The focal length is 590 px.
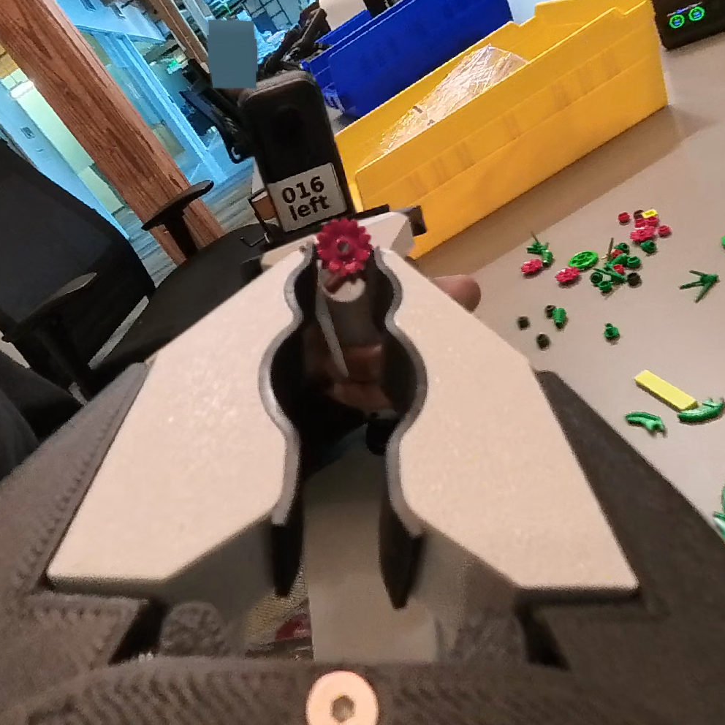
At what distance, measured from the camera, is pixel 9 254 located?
4.098ft

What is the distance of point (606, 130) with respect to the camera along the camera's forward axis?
503 millimetres

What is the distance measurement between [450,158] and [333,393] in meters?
0.276

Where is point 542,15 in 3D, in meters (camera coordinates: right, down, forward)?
(0.197, -0.385, 0.615)

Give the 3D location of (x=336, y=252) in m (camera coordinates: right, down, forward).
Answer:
(-0.007, -0.028, 0.142)

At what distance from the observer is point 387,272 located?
0.119 metres

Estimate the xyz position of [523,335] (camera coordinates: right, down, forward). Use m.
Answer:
(0.100, -0.021, 0.372)

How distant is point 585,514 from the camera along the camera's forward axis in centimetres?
7.4

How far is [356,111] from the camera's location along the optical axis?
2.741 feet

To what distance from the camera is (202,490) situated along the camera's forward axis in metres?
0.075

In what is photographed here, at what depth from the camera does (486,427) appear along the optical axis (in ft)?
0.279

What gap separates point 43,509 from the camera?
72mm

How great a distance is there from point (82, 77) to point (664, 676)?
2000mm

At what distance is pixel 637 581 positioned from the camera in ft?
0.223
